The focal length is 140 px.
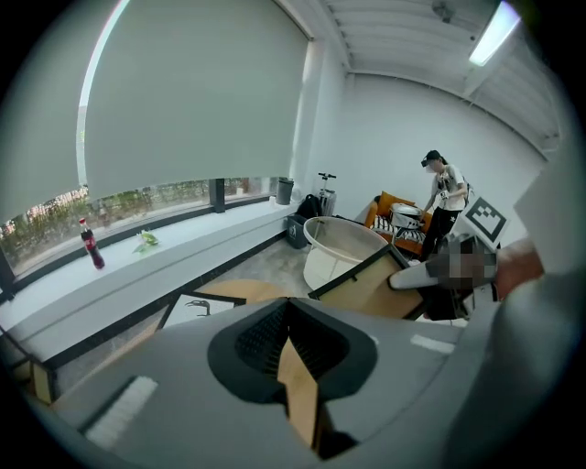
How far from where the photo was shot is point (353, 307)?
16.5cm

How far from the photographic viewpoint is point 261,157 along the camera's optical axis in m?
1.143

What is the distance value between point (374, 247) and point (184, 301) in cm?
117.7

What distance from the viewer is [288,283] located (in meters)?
1.027

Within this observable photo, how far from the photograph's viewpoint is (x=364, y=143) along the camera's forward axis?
1.887 metres

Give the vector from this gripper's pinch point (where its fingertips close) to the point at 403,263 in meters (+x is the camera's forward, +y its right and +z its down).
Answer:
(0.058, 0.157, -0.008)

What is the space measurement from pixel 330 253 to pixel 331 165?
212.3cm

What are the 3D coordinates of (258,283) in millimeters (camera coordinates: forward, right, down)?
(417, -103, 162)

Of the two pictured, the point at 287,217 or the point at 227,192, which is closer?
the point at 227,192

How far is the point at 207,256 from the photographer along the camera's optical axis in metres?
0.814

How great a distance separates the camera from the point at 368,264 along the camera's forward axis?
0.187 m

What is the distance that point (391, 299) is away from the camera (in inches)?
6.18

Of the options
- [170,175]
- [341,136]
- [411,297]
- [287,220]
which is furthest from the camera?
[341,136]

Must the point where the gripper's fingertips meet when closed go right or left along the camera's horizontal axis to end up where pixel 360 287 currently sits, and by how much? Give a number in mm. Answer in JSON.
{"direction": "right", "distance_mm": 90}

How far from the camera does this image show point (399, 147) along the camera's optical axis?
1.641 m

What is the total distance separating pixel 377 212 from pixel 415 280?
91.88 inches

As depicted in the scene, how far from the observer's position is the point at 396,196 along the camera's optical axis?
1.935 meters

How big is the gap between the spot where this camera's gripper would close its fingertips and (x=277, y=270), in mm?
1070

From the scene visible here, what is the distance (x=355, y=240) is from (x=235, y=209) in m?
1.110

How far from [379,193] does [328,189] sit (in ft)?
2.979

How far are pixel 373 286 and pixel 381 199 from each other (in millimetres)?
2327

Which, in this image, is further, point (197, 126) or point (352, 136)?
point (352, 136)

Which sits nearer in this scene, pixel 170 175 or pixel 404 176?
pixel 170 175

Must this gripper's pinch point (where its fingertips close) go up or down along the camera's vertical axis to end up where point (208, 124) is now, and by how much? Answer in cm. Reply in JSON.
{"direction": "up", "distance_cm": 73.4}

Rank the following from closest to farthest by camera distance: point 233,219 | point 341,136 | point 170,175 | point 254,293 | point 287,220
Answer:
point 254,293
point 170,175
point 233,219
point 287,220
point 341,136

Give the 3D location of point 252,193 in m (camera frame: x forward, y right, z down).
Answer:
(1.499, -0.439, -0.440)

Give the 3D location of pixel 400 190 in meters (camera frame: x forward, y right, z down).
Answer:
(1.871, 1.799, -0.685)
